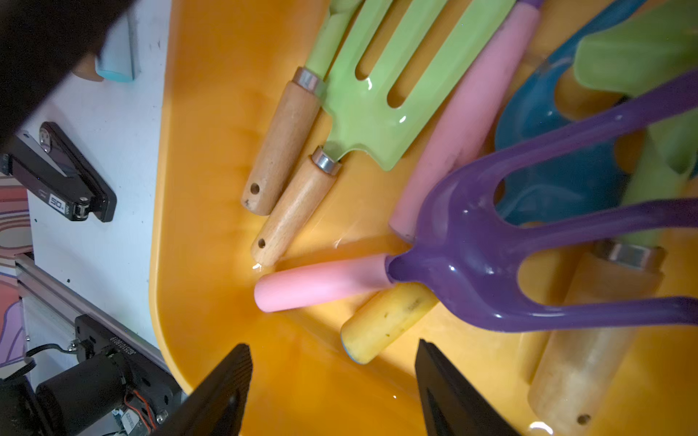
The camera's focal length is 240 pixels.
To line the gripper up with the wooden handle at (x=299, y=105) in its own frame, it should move 2.5 centimetres to the left and 7.9 centimetres up.
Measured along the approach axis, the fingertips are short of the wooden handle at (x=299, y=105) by 9.4 centimetres.
